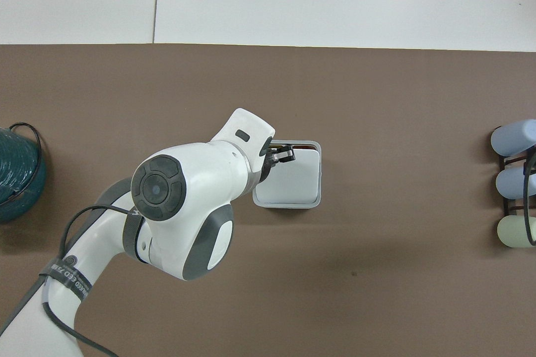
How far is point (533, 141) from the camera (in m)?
0.767
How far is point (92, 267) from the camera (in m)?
0.424
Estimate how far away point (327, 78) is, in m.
0.922
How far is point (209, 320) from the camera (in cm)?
82.6
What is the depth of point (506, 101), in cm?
91.6
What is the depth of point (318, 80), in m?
0.921
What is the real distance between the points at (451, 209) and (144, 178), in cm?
76.2
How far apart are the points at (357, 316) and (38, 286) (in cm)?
67.0
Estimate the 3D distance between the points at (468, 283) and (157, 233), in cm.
77.5
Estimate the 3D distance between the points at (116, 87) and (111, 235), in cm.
61.6
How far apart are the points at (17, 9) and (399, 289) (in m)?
1.276
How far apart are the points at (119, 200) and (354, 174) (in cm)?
58.7
